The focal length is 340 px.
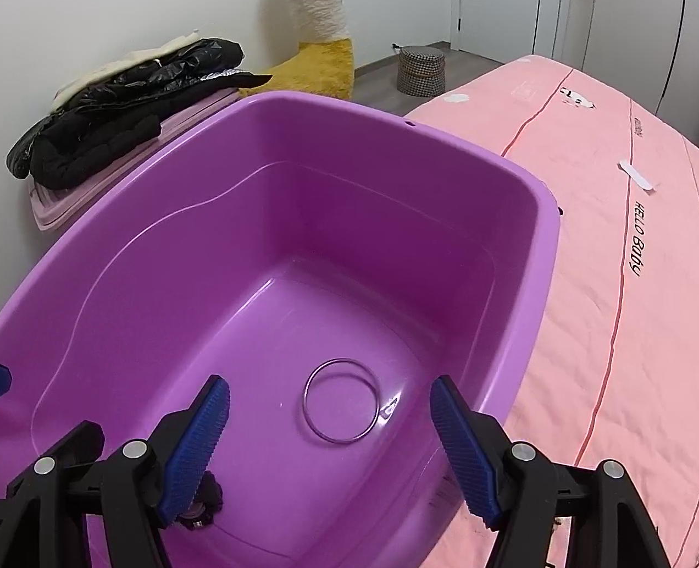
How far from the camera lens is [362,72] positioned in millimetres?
1856

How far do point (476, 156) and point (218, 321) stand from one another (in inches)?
10.81

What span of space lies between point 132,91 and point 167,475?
3.194 feet

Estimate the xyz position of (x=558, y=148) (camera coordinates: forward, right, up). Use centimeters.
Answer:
(51.1, 39.5, 25.9)

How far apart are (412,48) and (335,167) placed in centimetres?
178.4

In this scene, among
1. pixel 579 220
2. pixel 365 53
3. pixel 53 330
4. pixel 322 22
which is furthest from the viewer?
pixel 365 53

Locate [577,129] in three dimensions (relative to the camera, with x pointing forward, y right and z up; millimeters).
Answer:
(564, 507, 347)

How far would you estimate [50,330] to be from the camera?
160 mm

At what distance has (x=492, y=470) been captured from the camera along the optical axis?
0.066 metres

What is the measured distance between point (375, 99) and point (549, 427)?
1752 millimetres

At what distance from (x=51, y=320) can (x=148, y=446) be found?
0.177m

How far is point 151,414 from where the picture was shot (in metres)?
0.269

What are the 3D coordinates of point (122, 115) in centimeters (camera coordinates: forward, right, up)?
(64.4, -57.1, 44.7)

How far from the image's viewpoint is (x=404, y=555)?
0.082 meters

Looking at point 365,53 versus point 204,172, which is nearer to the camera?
point 204,172

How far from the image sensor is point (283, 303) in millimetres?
341

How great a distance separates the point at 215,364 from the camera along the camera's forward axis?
0.994 ft

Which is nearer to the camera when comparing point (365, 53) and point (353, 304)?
point (353, 304)

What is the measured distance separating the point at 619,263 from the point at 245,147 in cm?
48.7

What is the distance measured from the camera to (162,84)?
0.701 metres

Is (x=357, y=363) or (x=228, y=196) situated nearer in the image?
(x=228, y=196)

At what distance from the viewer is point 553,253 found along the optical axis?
14.9cm

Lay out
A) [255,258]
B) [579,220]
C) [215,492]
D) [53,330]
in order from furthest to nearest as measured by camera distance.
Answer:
[579,220] > [255,258] > [215,492] > [53,330]
